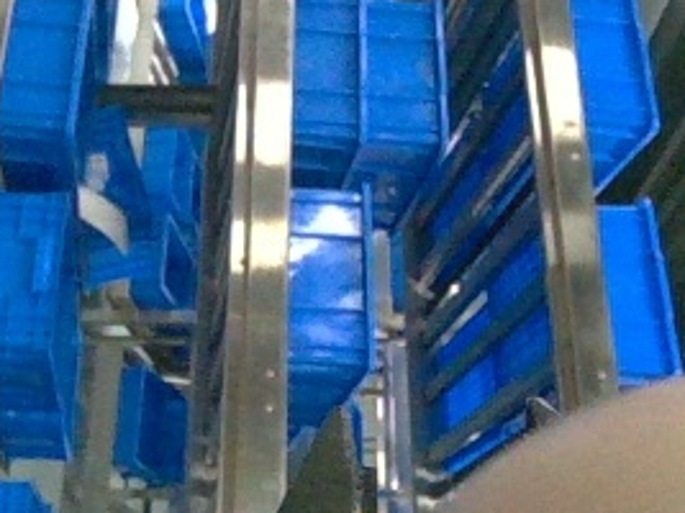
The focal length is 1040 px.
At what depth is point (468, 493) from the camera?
0.078 meters

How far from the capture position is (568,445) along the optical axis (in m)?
0.077

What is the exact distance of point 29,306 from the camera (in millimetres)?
1828

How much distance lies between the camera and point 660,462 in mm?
72

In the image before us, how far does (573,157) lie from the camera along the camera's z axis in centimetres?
188.6

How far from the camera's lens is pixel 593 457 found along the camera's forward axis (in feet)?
0.244

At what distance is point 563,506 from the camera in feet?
0.237

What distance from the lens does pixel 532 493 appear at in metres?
0.074

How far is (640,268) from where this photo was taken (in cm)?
187.7
